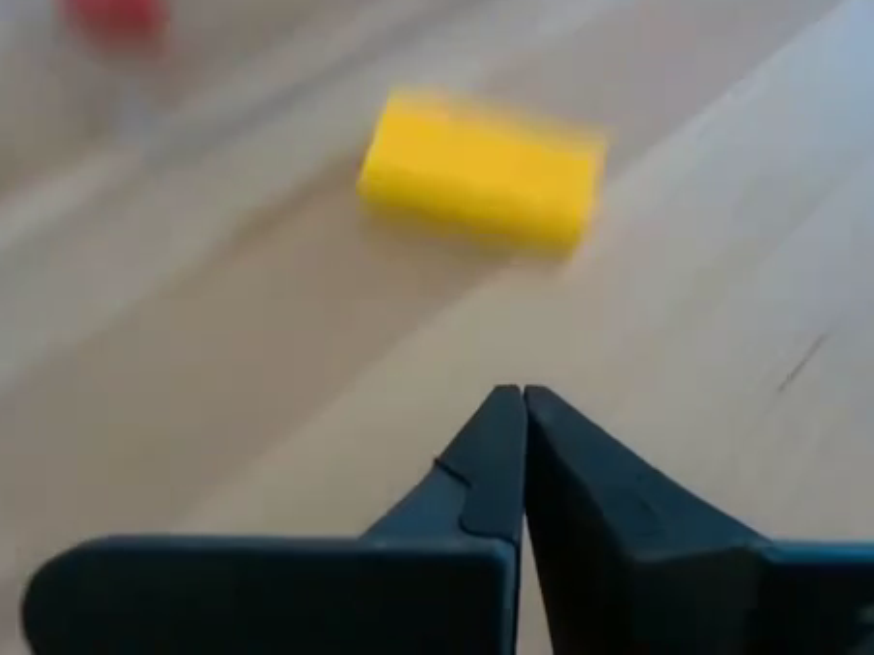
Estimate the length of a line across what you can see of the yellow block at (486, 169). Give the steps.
Actual span ≈ 6.2 cm
Edge pixels: (373, 141), (594, 196)
Span in pixels = √((594 - 373)² + (196 - 141)²) = 228 px
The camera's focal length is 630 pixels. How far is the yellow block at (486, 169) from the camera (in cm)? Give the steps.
Distance from the camera = focal length · actual span / span in pixels = 630 · 6.2 / 228 = 17.1 cm
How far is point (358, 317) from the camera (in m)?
0.163
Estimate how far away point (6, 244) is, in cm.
15.6
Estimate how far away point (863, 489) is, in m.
0.168
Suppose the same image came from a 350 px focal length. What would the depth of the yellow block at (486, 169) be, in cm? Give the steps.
Distance from the camera = focal length · actual span / span in pixels = 350 · 6.2 / 228 = 9.5 cm
